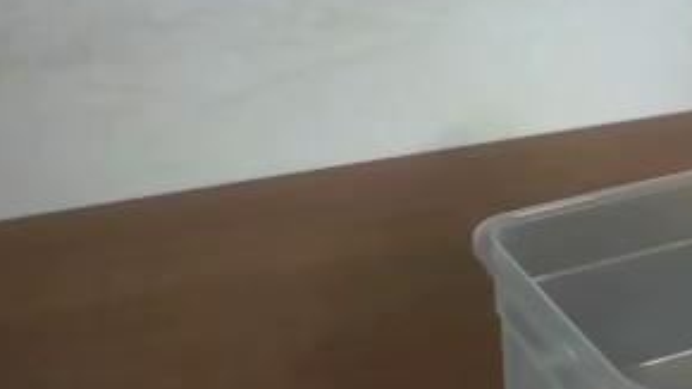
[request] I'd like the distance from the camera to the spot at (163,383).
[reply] About 15.9 inches.
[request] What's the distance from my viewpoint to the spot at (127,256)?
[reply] The camera is 21.1 inches from the spot at (127,256).
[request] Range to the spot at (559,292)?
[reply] 13.0 inches, roughly.
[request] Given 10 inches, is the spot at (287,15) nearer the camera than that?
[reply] no
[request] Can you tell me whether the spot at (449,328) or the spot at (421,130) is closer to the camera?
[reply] Closer: the spot at (449,328)
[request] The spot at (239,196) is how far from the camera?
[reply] Roughly 23.9 inches from the viewpoint.
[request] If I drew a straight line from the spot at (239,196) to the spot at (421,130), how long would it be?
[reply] Around 6.2 inches, point to point.
